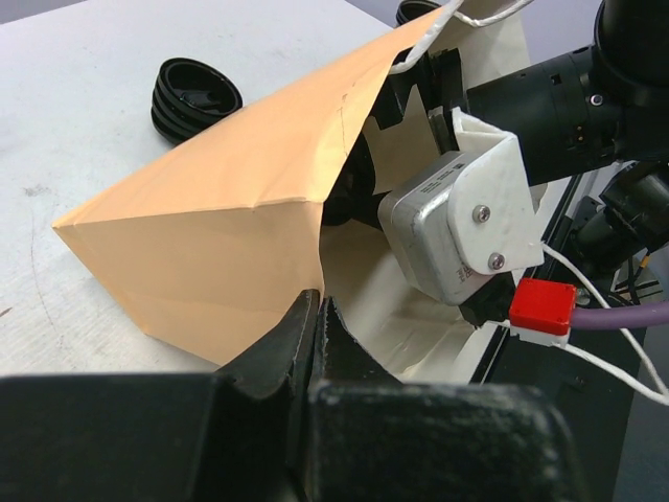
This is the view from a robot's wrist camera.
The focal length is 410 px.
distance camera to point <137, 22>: 58.2 cm
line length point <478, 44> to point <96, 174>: 38.6 cm
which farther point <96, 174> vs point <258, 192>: point <96, 174>
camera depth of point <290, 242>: 14.1 cm
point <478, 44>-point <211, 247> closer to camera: point <211, 247>
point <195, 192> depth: 17.9 cm
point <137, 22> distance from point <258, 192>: 59.5 cm
